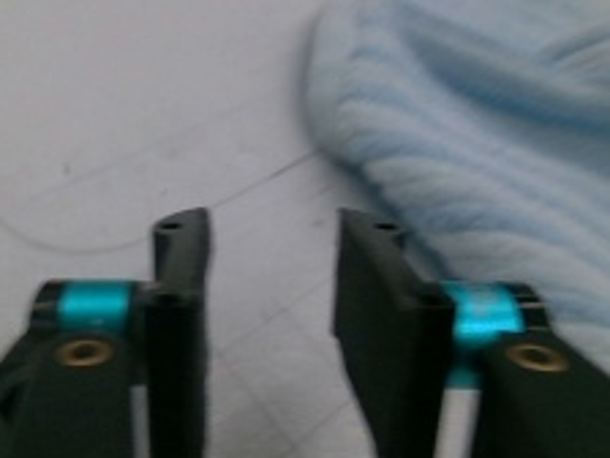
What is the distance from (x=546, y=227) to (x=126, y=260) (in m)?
0.11

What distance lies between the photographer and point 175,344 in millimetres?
73

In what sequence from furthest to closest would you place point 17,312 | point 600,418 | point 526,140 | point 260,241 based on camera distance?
point 526,140
point 260,241
point 17,312
point 600,418

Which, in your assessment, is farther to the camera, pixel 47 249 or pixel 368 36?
pixel 368 36

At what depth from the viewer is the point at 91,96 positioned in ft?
0.54

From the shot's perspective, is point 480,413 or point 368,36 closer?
point 480,413

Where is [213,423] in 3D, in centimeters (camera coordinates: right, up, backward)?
(-1.9, -3.9, -11.8)

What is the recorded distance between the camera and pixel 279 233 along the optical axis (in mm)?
153

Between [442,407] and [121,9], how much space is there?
168 millimetres

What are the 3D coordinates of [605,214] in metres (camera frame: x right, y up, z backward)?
(0.088, 0.004, -0.191)

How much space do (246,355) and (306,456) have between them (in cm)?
2.4

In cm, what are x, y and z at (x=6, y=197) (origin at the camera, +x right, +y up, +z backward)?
(-7.2, 0.8, -13.4)

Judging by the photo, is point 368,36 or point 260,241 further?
point 368,36

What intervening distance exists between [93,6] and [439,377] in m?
0.17

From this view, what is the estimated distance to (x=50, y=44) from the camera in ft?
0.56

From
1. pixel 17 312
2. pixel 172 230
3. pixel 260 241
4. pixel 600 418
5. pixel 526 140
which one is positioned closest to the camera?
pixel 600 418

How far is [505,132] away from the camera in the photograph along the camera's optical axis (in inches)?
7.90

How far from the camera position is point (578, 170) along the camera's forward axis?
0.656ft

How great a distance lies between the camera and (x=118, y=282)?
8.1cm

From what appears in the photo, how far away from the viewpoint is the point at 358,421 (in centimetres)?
12.8

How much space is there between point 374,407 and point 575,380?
0.03 meters

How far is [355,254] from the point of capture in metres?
0.10

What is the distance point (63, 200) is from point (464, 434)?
10.2 cm
